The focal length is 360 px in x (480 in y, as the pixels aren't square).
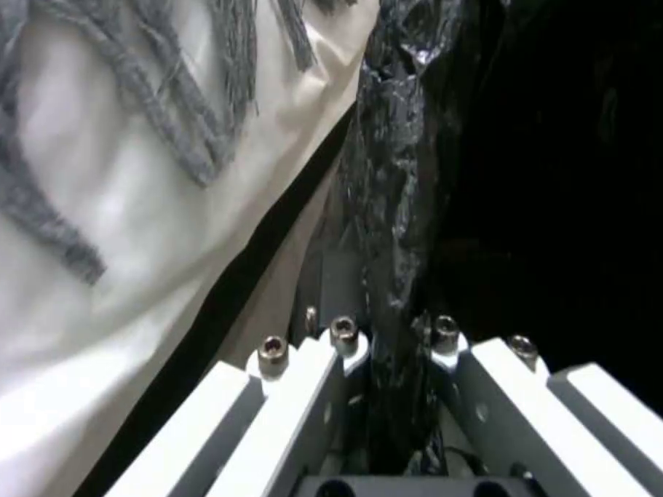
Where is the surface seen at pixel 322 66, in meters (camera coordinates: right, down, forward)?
(-0.008, -0.115, 0.299)

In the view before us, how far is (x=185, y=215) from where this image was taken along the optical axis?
195 mm

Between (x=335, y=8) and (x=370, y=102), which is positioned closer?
(x=370, y=102)

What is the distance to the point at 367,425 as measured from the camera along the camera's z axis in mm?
101

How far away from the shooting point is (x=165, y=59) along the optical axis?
17.5cm

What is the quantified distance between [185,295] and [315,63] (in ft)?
0.533

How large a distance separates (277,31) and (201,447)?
0.699ft

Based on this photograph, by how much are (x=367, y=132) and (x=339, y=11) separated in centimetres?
24.1

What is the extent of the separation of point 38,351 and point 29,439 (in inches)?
1.04

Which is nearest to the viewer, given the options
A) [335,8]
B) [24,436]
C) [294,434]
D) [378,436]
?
[294,434]

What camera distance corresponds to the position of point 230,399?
77mm

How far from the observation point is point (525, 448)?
0.068 m

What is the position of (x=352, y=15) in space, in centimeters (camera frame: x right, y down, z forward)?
(2.0, -16.3, 33.0)

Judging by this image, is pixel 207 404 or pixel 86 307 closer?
pixel 207 404

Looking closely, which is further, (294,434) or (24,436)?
(24,436)

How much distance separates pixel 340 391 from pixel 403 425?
20 millimetres

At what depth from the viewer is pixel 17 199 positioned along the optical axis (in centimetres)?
13.9

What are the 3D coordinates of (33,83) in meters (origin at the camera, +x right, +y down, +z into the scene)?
(-0.117, -0.049, 0.141)

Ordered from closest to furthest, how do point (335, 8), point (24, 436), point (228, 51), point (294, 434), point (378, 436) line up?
point (294, 434) < point (378, 436) < point (24, 436) < point (228, 51) < point (335, 8)

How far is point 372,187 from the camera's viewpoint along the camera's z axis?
10.5cm

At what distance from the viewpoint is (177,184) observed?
0.188 meters

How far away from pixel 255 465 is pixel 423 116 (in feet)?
0.252

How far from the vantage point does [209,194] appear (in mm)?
206
